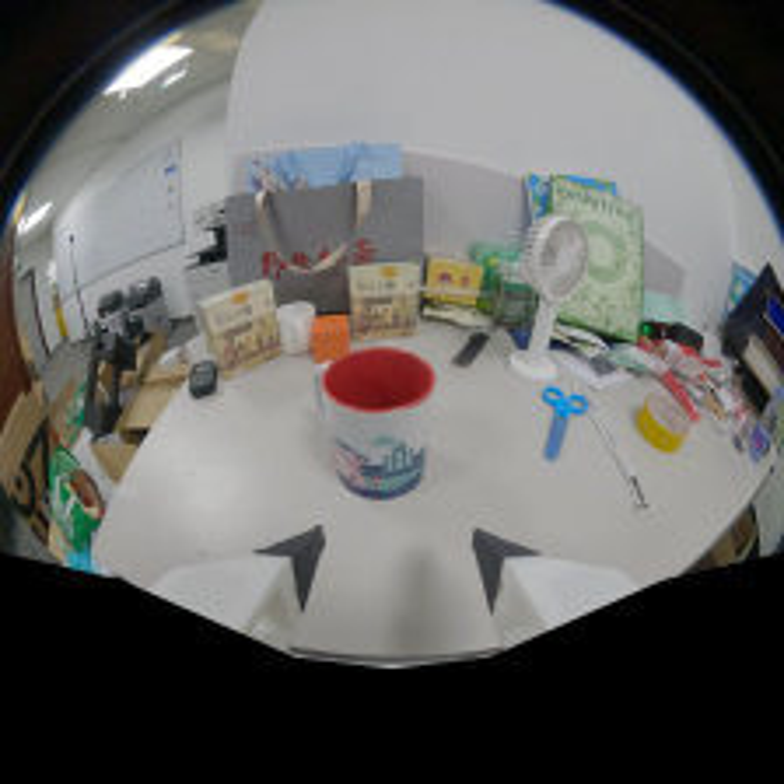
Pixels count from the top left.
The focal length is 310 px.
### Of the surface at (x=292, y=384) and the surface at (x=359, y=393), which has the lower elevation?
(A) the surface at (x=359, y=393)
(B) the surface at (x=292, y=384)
B

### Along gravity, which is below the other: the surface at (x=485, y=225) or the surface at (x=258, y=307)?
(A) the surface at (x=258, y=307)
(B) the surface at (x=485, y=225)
A

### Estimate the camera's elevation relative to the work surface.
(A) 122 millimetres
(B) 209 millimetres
B

